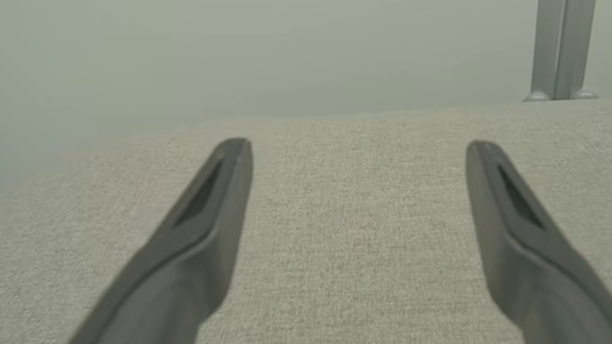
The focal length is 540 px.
[request] How far into the scene is the surface at [2, 274], counting from the camera?
[reply] Approximately 13.6 inches.
[request] How far into the scene is the surface at [79, 104], counting from the camera?
[reply] Approximately 32.8 inches.
[request] How far into the scene is the surface at [164, 84], counting from the camera?
[reply] Approximately 31.6 inches.
